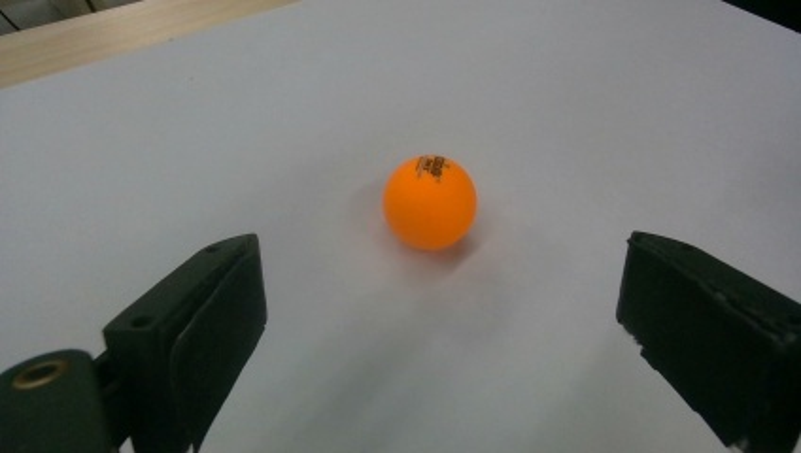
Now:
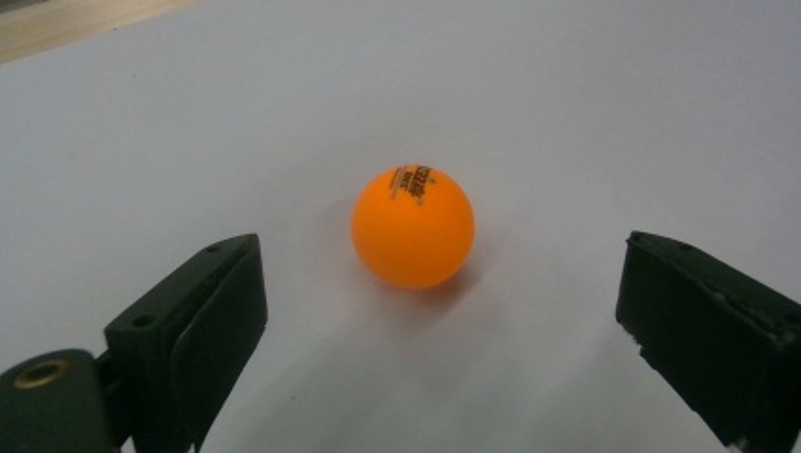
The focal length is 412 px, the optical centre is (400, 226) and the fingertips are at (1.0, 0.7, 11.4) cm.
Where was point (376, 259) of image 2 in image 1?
[403, 225]
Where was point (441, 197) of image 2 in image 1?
[453, 178]
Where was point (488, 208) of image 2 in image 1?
[488, 190]
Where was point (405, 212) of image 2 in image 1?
[428, 187]
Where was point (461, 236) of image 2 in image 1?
[467, 208]
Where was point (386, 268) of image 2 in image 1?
[410, 232]
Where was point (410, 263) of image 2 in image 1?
[430, 227]
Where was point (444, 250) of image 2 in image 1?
[455, 218]
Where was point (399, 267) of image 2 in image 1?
[421, 230]
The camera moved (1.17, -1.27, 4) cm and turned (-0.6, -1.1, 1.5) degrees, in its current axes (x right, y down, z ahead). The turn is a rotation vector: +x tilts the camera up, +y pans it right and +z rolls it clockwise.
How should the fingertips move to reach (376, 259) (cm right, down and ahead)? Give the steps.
Match in image 1: (403, 225)
Lens distortion: small
Without the rotation = (403, 225) rotated by (0.6, 1.1, -1.5) degrees = (411, 221)
Parallax in y = 221 - 259 = -38 px
Pixels from centre = 221 - 226 = -5 px
Depth = (focal length · move down - pixels from centre · move ahead) / parallax = (412 · (-1.27) - (-5) · 4) / (-38) = (-523.24 - (-20)) / (-38) = -503.24 / (-38) = 13.2 cm
Right of the camera = (x - centre x) · depth / focal length = (376 - 400) · 13.2 / 412 = -0.8 cm
Down from the camera = (y - centre y) · depth / focal length = (259 - 226) · 13.2 / 412 = 1.1 cm
From the fingertips = (right, down, depth) - fingertips = (-0.8, 1.1, 13.2) - (1.0, 0.7, 11.4) = (-1.8, 0.4, 1.8) cm
Between the fingers? no
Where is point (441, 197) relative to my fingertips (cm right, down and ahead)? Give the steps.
Match in image 1: (453, 178)
Lens distortion: small
Without the rotation = (453, 178) rotated by (0.6, 1.1, -1.5) degrees = (460, 172)
Parallax in y = 172 - 197 = -25 px
Pixels from centre = 172 - 226 = -54 px
Depth = (focal length · move down - pixels from centre · move ahead) / parallax = (412 · (-1.27) - (-54) · 4) / (-25) = (-523.24 - (-216)) / (-25) = -307.24 / (-25) = 12.3 cm
Right of the camera = (x - centre x) · depth / focal length = (441 - 400) · 12.3 / 412 = 1.2 cm
Down from the camera = (y - centre y) · depth / focal length = (197 - 226) · 12.3 / 412 = -0.9 cm
From the fingertips = (right, down, depth) - fingertips = (1.2, -0.9, 12.3) - (1.0, 0.7, 11.4) = (0.2, -1.6, 0.9) cm
Between the fingers? maybe
